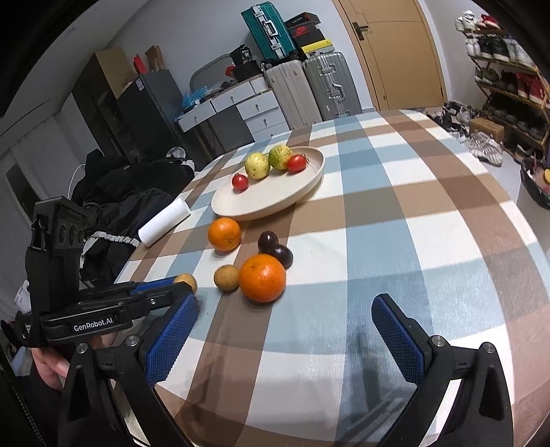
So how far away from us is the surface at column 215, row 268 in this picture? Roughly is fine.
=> Measured from the camera, the surface at column 215, row 268 is 0.25 m away.
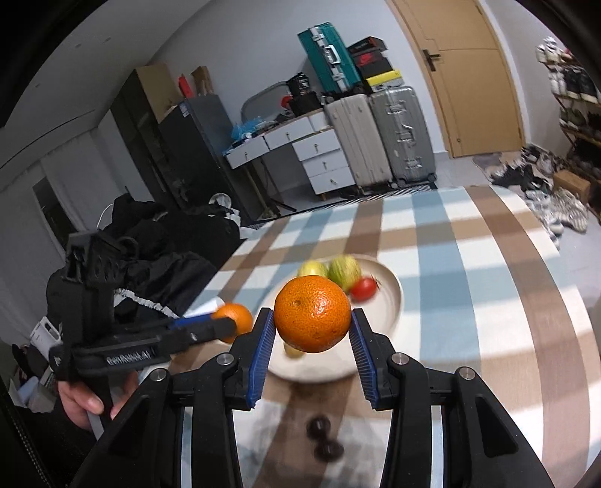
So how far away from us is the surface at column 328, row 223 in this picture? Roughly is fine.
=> Measured from the camera, the surface at column 328, row 223 is 0.52 m away.
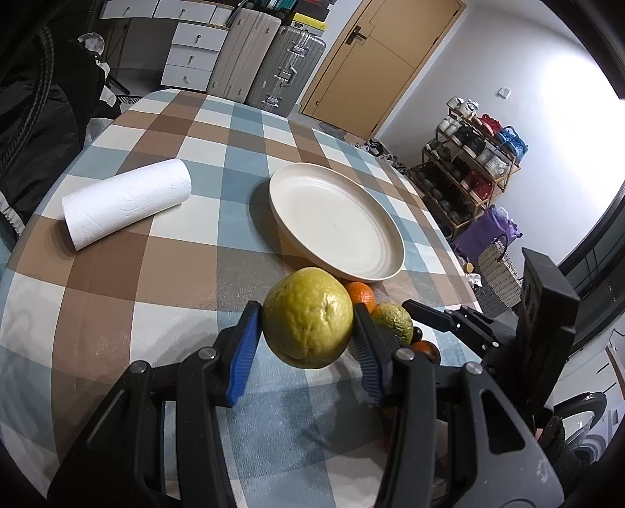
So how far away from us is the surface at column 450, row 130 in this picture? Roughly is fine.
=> Measured from the camera, the surface at column 450, row 130 is 1.37 m away.
